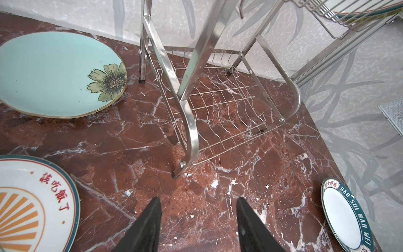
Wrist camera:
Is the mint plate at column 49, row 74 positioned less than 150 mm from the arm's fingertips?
No
